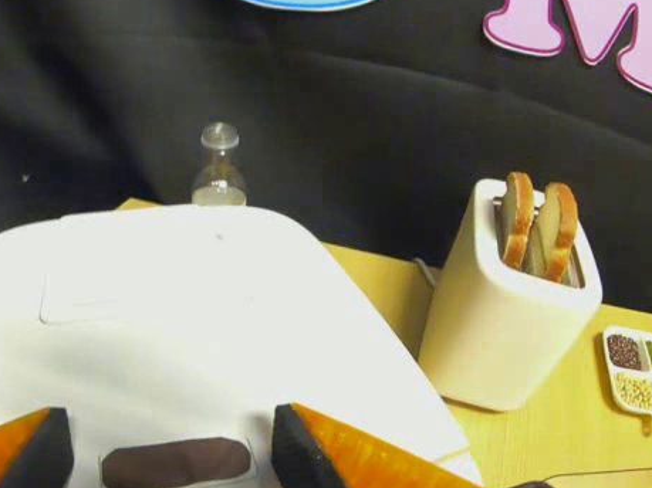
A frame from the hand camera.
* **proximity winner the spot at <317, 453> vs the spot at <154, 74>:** the spot at <317, 453>
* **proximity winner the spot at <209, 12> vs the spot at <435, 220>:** the spot at <209, 12>
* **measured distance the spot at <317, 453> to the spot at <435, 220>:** 570 mm
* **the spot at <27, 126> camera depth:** 620 mm
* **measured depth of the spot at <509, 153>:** 607 mm
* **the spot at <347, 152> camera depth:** 613 mm
